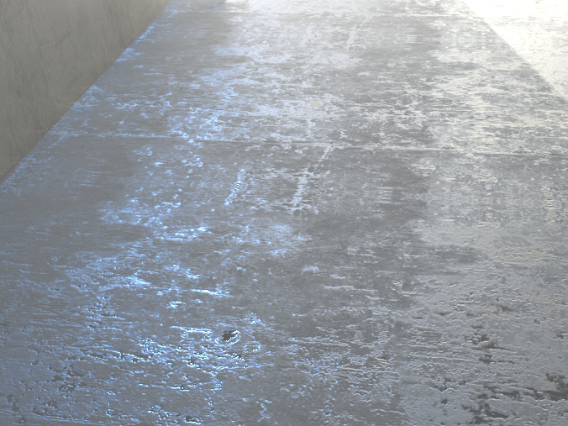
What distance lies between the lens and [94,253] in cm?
267

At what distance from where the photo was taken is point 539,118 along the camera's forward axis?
3282 millimetres

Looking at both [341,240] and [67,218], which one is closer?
[341,240]

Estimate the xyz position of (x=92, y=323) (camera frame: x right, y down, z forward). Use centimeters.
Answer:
(-60, 35, 236)

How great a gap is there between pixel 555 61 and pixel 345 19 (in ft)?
4.16

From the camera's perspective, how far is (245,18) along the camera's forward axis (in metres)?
4.54

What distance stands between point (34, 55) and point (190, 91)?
2.44 feet

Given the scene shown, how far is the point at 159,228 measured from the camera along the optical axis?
2771 millimetres

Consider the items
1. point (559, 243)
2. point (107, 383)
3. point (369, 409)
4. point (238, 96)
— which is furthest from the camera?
point (238, 96)

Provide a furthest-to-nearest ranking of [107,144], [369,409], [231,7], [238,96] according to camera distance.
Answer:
[231,7], [238,96], [107,144], [369,409]

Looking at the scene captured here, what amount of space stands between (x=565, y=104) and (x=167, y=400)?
7.57 ft

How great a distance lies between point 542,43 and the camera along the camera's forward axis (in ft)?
13.0

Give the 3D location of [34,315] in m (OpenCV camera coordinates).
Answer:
(-0.80, 0.33, 2.41)

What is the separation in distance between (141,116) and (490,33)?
1979 millimetres

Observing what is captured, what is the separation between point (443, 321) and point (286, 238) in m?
0.67

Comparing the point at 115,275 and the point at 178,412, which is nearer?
the point at 178,412

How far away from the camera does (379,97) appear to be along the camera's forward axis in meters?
3.55

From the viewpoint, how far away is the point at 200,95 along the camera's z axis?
3686 millimetres

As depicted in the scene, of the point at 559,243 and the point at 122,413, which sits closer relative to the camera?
the point at 122,413

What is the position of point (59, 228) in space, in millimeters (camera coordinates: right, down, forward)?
(-832, 61, 2811)

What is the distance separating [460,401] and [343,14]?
3.03 m

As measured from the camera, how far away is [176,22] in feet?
14.9

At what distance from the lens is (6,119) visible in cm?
314
